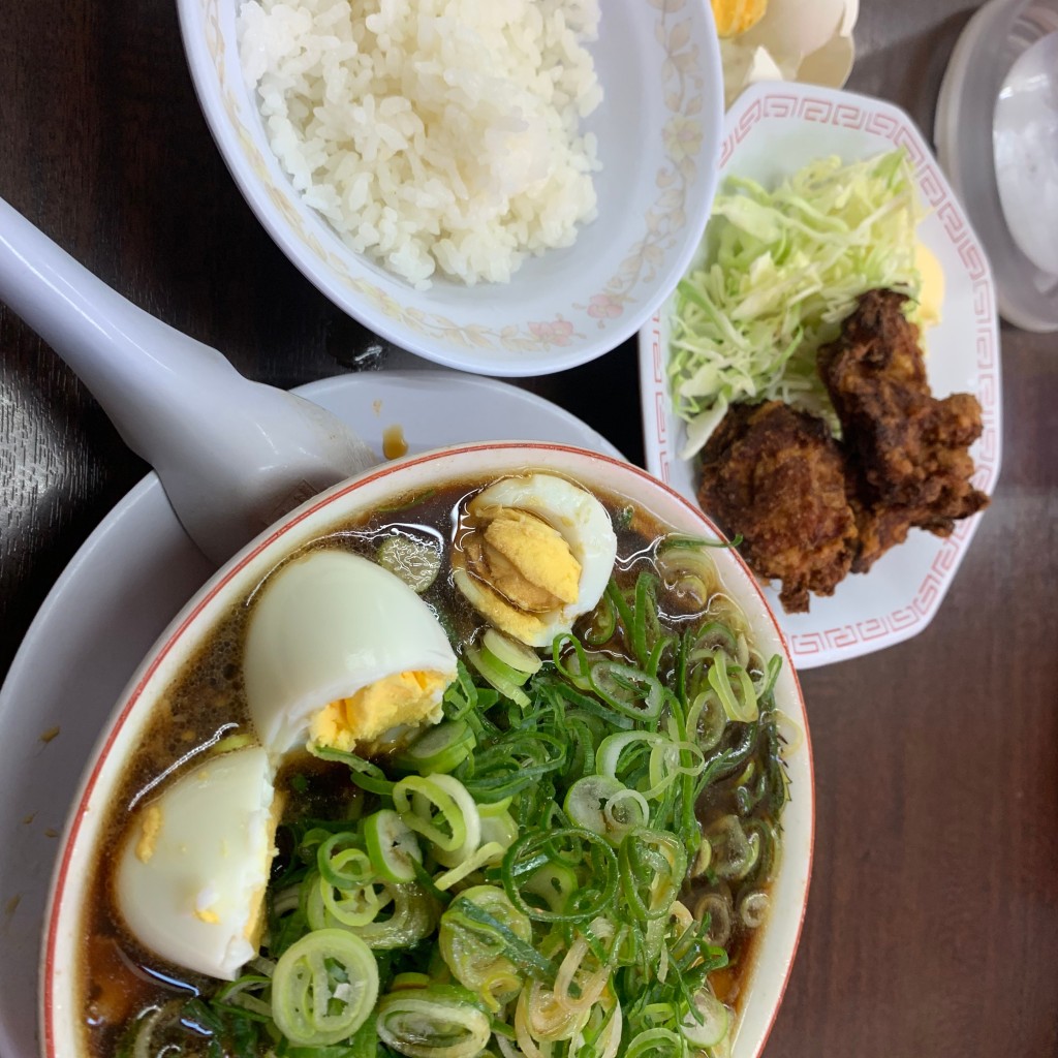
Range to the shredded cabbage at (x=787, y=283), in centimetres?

About 43.5 centimetres.

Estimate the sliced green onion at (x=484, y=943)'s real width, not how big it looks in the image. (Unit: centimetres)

Probably around 2.2 centimetres.

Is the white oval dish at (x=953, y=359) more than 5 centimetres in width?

yes

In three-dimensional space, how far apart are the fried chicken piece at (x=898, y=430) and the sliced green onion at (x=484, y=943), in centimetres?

That's roughly 21.7 centimetres.

